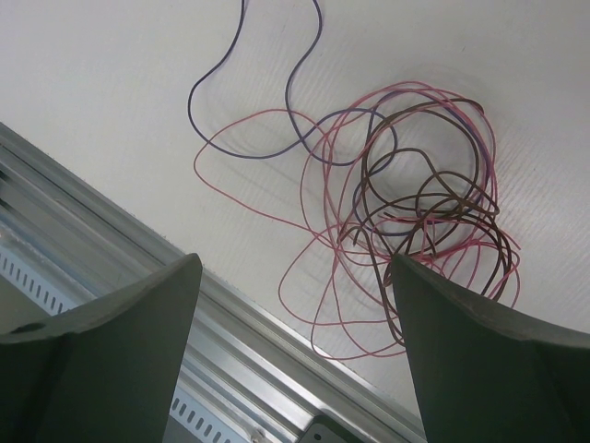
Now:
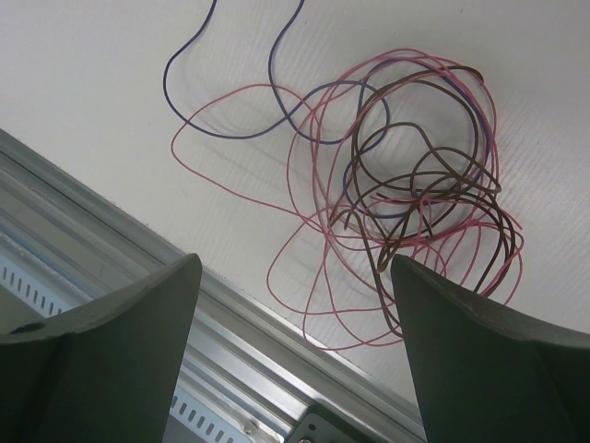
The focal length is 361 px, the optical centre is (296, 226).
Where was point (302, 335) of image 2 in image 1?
[310, 345]
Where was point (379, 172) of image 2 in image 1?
[386, 192]
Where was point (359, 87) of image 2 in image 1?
[369, 114]
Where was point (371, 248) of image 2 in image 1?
[378, 264]
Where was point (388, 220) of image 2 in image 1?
[394, 237]
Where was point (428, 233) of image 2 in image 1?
[431, 250]
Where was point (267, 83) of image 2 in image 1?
[284, 108]
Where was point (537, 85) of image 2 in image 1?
[533, 117]
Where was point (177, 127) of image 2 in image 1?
[199, 147]
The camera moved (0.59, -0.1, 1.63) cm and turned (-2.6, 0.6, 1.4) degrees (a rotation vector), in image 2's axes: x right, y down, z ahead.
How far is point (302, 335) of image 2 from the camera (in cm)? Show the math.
In image 1: (310, 345)
Lens distortion: small
With the camera's turn undone = (310, 345) rotated by (2.6, -0.6, -1.4) degrees = (309, 327)
Shift in y = 327 - 335 = -8 px, too small to triangulate
Estimated depth ≈ 28.4 cm
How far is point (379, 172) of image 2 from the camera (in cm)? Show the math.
In image 1: (386, 192)
Lens distortion: small
With the camera's turn undone = (386, 192) rotated by (2.6, -0.6, -1.4) degrees = (381, 173)
Shift in x = 381 - 379 = 2 px, too small to triangulate
Estimated depth ≈ 23.1 cm
